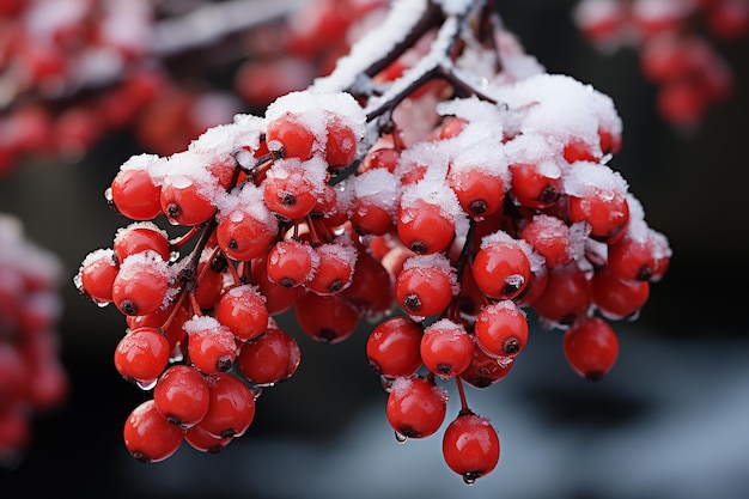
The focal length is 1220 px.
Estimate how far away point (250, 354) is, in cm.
15.9
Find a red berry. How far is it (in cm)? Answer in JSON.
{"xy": [598, 200], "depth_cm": 15.9}
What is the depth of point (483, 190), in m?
0.154
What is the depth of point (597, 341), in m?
0.174
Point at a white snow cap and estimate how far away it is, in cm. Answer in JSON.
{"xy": [561, 109], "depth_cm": 16.5}
